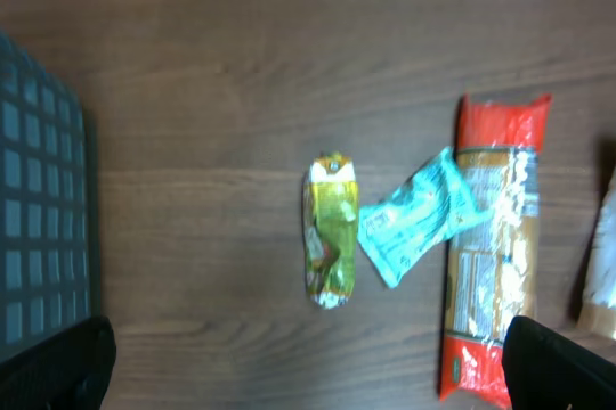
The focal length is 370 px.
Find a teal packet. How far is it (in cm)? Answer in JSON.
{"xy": [429, 210], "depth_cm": 36.0}
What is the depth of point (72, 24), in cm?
43.1
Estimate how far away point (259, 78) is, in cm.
41.5
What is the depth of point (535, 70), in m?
0.402
